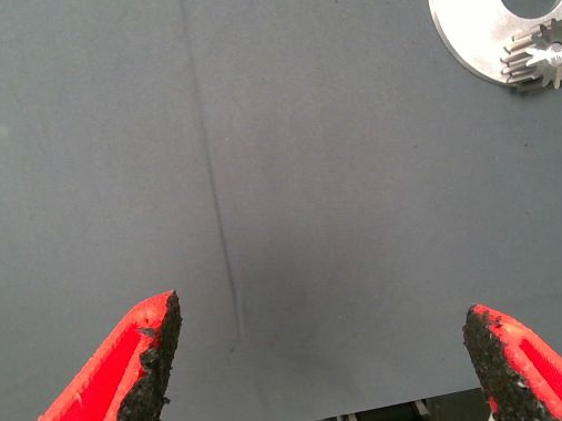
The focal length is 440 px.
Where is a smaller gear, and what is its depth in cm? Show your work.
Location: (543, 58)
Edges: (534, 30), (558, 88)
Span in pixels = sqrt((558 - 534)**2 + (88 - 30)**2) = 63 px
Actual span ~ 4.0 cm
Depth = focal length * actual span / span in pixels = 440 * 4.0 / 63 = 27.9 cm
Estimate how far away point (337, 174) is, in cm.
29.2
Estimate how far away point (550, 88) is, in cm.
30.0
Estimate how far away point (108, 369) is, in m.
0.074
